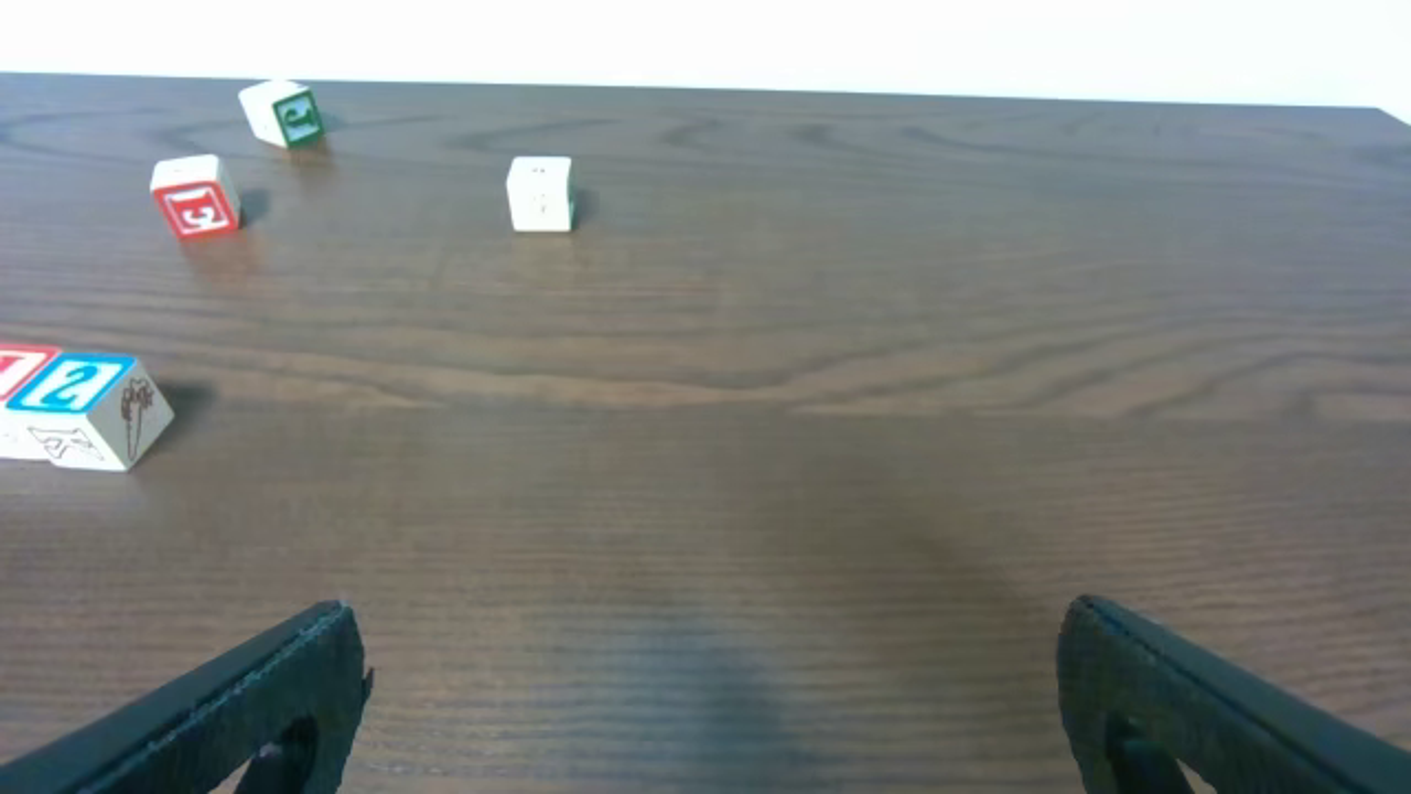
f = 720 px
Going by the picture alone, is the cube at column 281, row 111 up or down from the block at column 91, row 409? One word. Format: JSON
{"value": "up"}
is a 3 cm opening between the fingers wide enough for the cube at column 281, row 111? Format: JSON
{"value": false}
Which side of the image should the block at column 91, row 409 move toward to become horizontally centred? Format: JSON
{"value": "right"}
Is the cube at column 281, row 111 a place that the block at column 91, row 409 reaches by moving closer to the camera or farther from the camera? Format: JSON
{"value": "farther"}
To be centred horizontally in the shot, must the cube at column 281, row 111 move to the right or to the left? Format: JSON
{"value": "right"}
